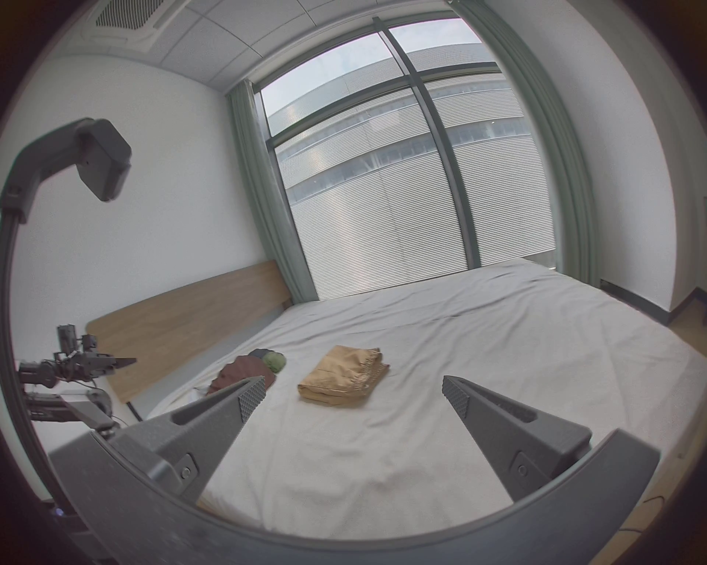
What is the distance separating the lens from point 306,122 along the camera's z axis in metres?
1.383

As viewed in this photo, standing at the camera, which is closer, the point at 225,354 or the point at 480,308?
the point at 480,308

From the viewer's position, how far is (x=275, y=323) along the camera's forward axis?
4.398 ft

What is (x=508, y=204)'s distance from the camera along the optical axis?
3.610 feet

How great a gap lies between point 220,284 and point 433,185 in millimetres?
1713

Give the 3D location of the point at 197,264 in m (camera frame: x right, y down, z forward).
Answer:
(-1.028, -0.122, 1.046)

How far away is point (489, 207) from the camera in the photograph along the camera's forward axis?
1156mm

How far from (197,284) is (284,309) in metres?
0.803

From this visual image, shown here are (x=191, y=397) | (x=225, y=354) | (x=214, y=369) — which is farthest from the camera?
(x=225, y=354)

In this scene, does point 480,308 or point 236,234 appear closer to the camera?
point 480,308

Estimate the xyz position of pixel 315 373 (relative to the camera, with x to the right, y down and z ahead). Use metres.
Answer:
(-0.120, 0.294, 0.575)

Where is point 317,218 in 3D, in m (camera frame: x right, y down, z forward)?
(-0.319, -0.574, 1.638)

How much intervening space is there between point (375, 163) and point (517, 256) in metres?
1.335

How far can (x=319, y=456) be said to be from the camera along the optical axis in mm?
329

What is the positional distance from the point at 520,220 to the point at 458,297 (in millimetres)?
917

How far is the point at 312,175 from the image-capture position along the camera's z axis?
1.558 metres

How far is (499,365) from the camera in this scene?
1.336ft

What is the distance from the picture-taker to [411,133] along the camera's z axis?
4.108 ft

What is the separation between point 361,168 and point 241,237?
1156 mm

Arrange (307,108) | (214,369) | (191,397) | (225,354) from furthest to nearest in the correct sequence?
(307,108), (225,354), (214,369), (191,397)

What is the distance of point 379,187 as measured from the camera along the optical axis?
4.714ft

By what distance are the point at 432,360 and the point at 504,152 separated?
1.561 meters

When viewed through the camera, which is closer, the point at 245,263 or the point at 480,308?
the point at 480,308
